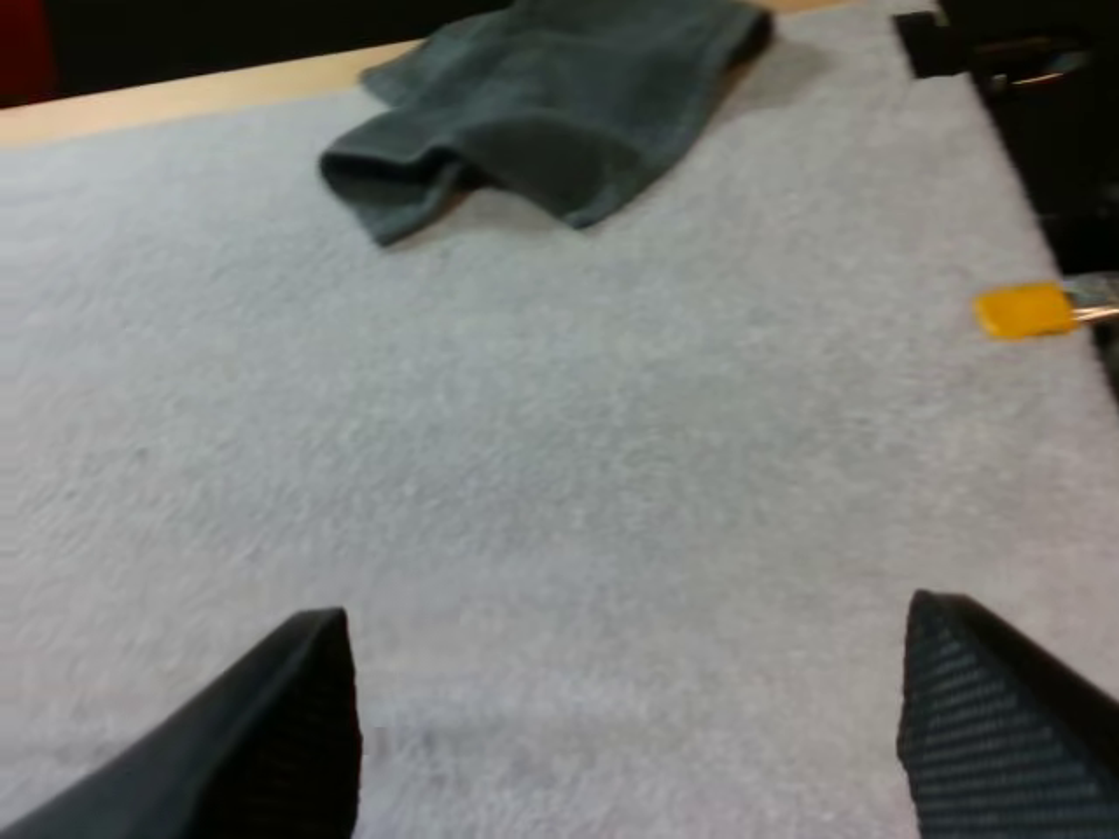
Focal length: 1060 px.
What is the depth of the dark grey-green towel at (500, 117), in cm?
58.0
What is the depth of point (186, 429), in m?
0.485
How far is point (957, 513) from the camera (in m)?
0.385
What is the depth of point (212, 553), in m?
0.431
